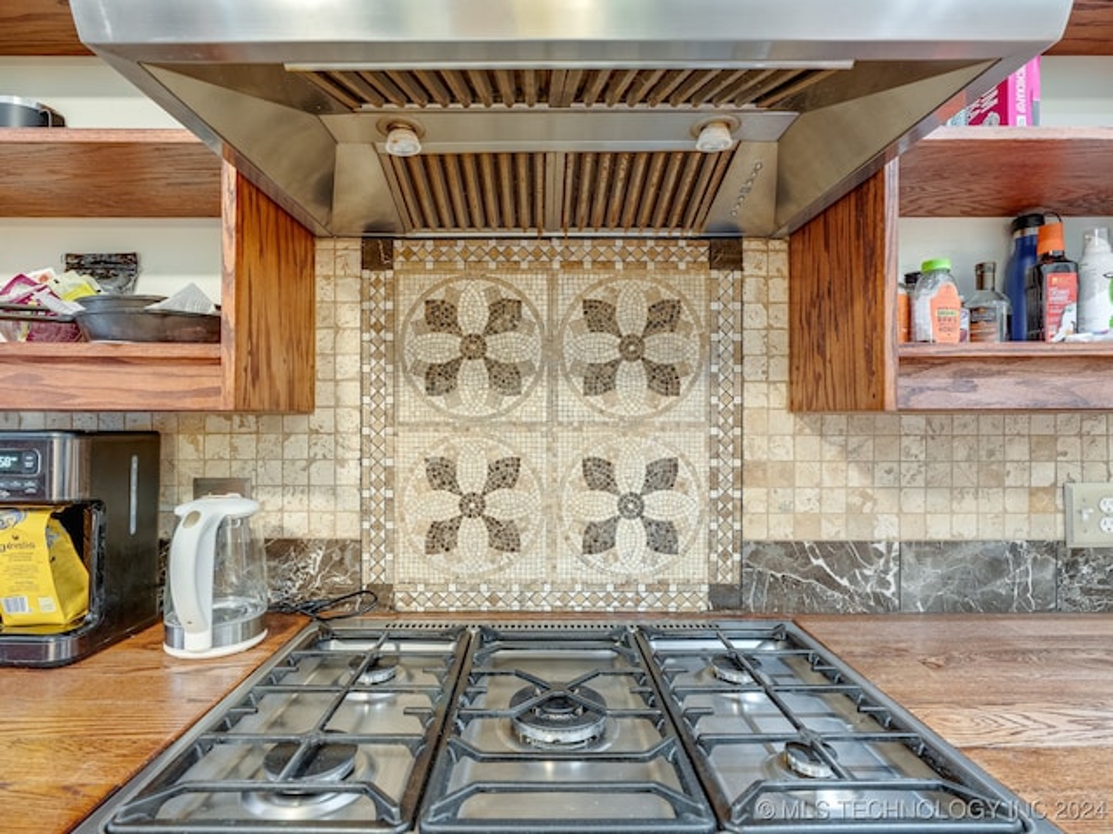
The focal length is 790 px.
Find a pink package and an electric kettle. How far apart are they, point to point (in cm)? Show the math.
Pink package: pixel (1009, 99), depth ≈ 130.7 cm
Electric kettle: pixel (214, 579), depth ≈ 136.6 cm
Offset across the image ≈ 157.1 cm
Depth offset = 136.6 − 130.7 = 5.9 cm
Distance = √(offset across the image² + depth offset²) = √(157.1² + 5.9²) = 157.2 cm
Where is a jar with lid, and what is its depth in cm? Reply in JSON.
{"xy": [936, 304], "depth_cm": 128.7}
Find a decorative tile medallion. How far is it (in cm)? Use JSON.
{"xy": [548, 428], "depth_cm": 155.1}
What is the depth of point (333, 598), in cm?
153.3
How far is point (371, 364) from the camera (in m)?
1.55
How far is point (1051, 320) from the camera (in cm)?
137.4
